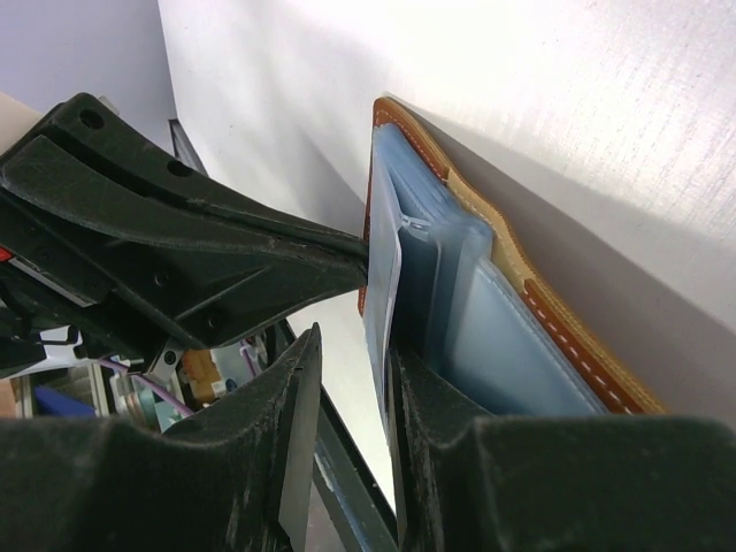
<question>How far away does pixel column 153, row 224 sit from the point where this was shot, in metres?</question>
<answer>0.151</answer>
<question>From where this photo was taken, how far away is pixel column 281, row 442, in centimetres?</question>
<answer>7.9</answer>
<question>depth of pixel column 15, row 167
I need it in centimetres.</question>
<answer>13.5</answer>
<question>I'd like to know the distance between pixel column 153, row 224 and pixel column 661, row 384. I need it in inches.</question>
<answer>6.0</answer>
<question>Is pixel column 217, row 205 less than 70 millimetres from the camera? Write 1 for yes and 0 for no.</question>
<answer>0</answer>
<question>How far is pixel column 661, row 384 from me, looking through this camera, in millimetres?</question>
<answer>94</answer>
